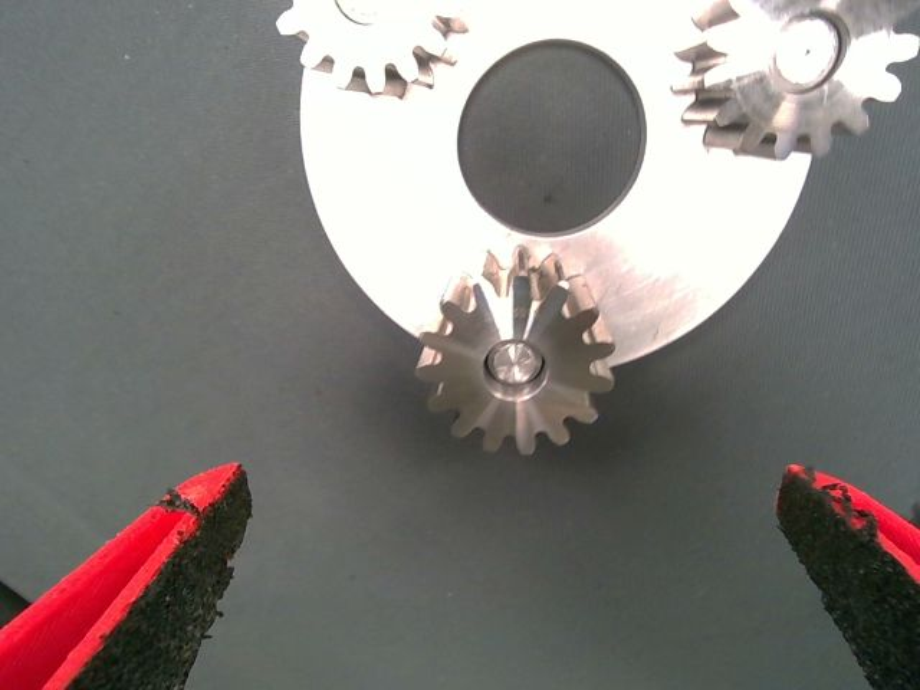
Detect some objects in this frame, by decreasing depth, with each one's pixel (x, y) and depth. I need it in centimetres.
- round metal plate: [393, 201], 15.3 cm
- silver metal gear: [521, 351], 13.9 cm
- silver metal gear: [373, 46], 11.6 cm
- silver metal gear: [769, 78], 11.2 cm

